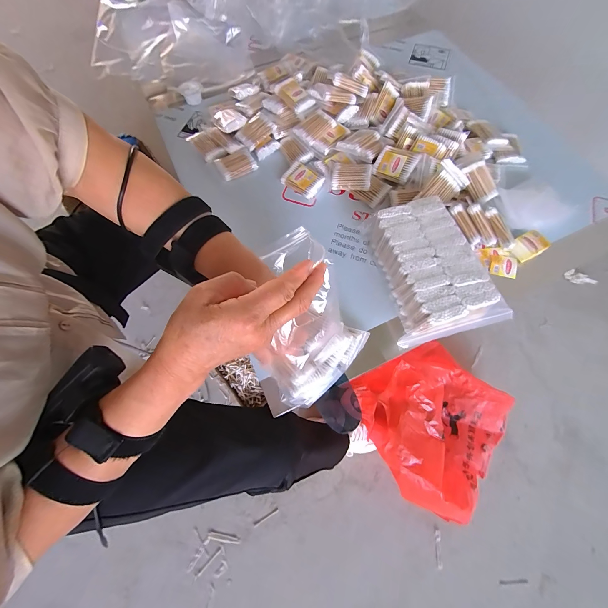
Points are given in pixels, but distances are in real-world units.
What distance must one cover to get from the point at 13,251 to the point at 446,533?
1023 mm

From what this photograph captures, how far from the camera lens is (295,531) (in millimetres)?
715

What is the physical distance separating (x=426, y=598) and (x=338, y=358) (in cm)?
72.4

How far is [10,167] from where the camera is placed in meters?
0.21

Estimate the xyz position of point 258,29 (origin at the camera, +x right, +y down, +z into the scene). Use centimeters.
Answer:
(-10.9, -66.0, 65.6)

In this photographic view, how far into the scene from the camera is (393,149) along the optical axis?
52.5 centimetres

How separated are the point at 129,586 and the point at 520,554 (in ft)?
3.24

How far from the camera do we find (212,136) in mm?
571

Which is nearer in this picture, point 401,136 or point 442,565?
point 401,136

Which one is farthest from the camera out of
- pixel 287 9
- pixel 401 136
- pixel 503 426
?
pixel 503 426

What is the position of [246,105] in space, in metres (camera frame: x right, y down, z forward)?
(-0.125, -0.433, 0.594)

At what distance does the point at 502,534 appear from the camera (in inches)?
28.26

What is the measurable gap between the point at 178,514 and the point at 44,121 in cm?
88.2

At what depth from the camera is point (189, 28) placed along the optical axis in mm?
712

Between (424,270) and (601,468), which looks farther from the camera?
(601,468)

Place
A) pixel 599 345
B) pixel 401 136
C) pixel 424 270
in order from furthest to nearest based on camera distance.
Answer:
pixel 599 345 > pixel 401 136 > pixel 424 270

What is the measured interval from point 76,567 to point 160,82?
1202 millimetres

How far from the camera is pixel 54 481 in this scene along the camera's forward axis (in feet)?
0.68

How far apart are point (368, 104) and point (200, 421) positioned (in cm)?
67.6

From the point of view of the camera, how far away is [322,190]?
1.824 ft

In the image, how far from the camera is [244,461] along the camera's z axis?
13.59 inches

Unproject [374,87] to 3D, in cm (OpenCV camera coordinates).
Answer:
(15.4, -47.3, 59.6)

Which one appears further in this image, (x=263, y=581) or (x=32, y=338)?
(x=263, y=581)
